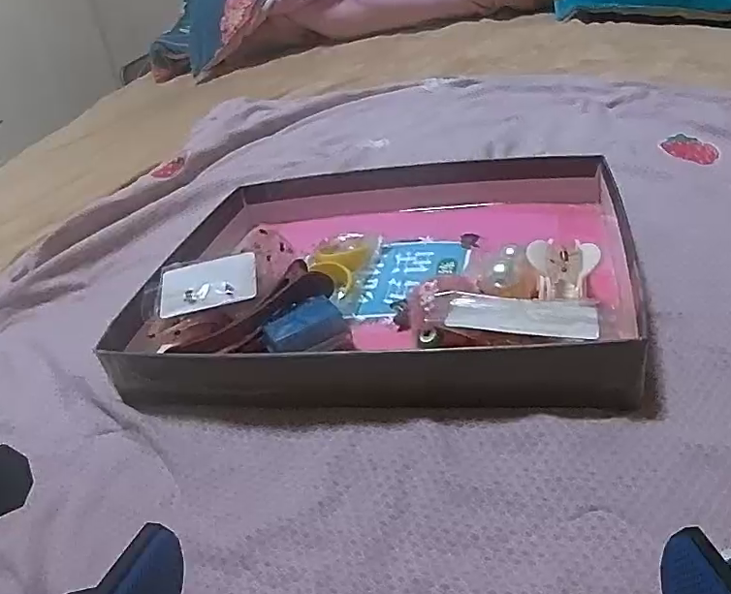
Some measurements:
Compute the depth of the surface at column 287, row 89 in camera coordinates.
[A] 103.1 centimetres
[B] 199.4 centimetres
A

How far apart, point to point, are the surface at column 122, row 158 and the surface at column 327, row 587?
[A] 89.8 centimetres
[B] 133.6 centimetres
A

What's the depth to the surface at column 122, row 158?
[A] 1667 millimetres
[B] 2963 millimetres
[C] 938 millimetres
C

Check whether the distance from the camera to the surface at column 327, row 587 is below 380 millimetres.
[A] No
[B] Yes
B

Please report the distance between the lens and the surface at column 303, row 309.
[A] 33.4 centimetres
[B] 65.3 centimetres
A

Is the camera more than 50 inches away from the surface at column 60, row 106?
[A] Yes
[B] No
A

